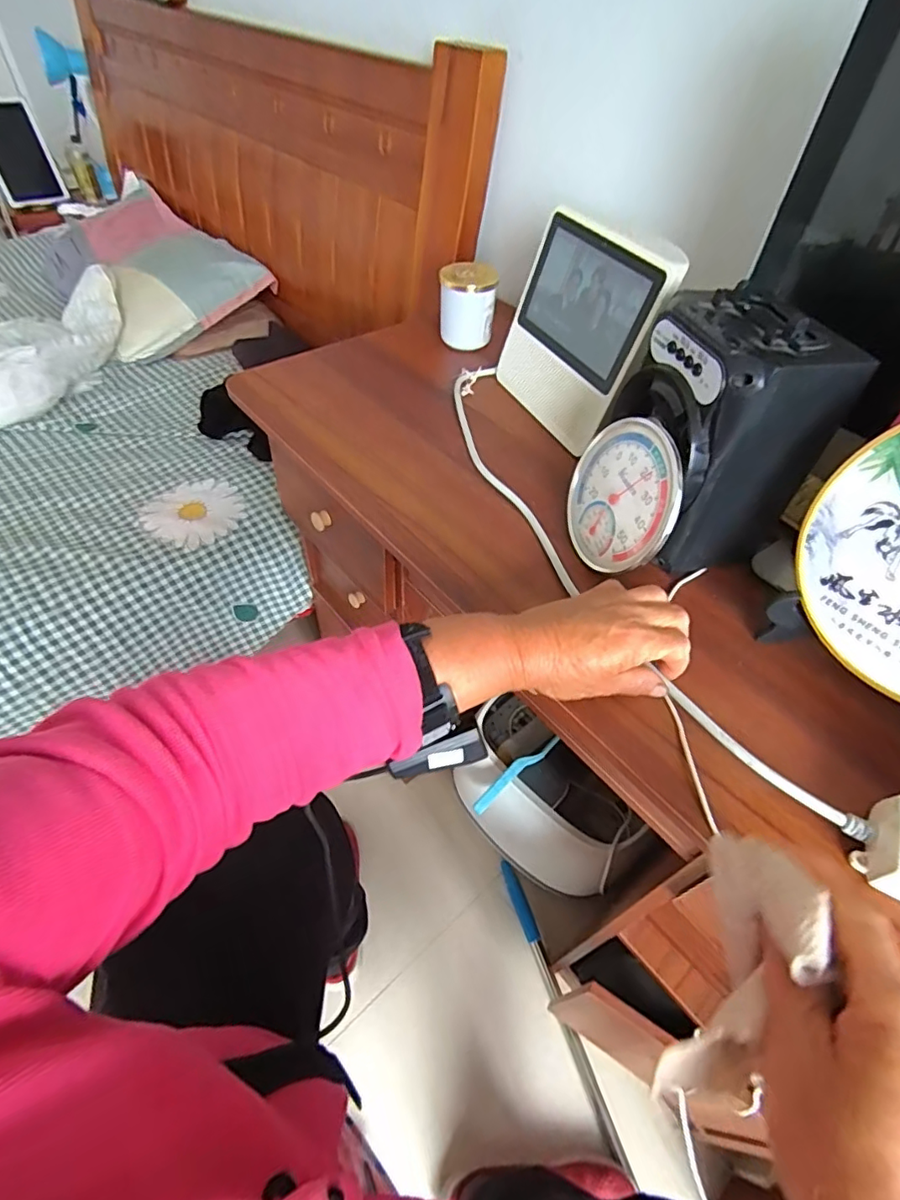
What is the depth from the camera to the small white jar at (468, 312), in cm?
71.1
